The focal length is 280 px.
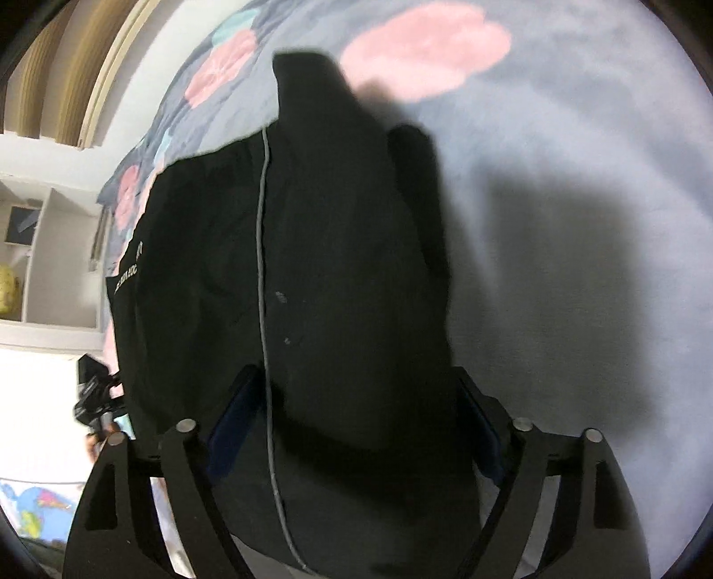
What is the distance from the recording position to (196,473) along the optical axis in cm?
5.1

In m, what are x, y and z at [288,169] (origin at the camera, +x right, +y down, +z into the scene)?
(-0.041, -0.075, 0.149)

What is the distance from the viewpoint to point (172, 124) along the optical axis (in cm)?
42.1

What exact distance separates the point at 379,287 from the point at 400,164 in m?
0.081

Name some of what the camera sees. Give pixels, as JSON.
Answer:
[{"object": "garment", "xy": [339, 276]}, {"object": "blanket", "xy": [579, 178]}, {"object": "shelf", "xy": [40, 250]}]

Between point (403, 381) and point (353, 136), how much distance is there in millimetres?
129

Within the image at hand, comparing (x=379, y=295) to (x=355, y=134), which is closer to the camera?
(x=379, y=295)

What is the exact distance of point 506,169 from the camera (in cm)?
11.4

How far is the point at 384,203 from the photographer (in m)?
0.117

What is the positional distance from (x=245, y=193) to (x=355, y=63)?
0.454 ft

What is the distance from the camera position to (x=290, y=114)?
15.6 centimetres

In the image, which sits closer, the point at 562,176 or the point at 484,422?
the point at 484,422

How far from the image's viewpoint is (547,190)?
0.103 m

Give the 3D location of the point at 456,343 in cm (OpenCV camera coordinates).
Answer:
(4.9, 2.4, 12.5)

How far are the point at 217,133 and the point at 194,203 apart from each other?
0.520 feet

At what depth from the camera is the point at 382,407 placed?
9.4 centimetres

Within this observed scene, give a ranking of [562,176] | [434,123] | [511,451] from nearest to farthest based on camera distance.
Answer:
[511,451]
[562,176]
[434,123]

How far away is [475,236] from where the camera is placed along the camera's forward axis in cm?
12.3
